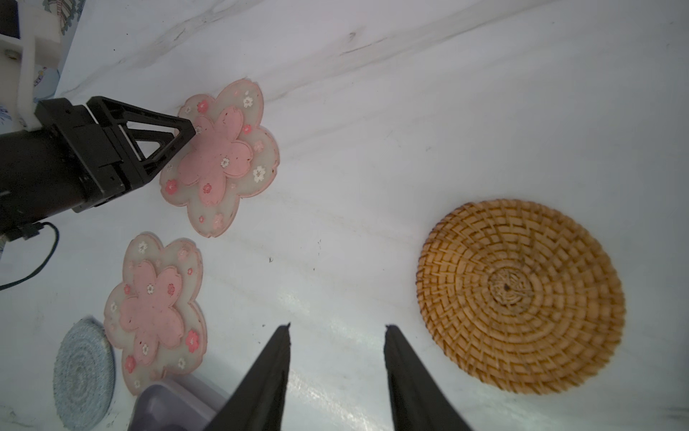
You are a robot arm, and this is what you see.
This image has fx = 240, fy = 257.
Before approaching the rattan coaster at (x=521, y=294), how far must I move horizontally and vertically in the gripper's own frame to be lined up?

0.110 m to the right, 0.021 m down

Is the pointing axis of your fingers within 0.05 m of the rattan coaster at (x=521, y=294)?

Nope

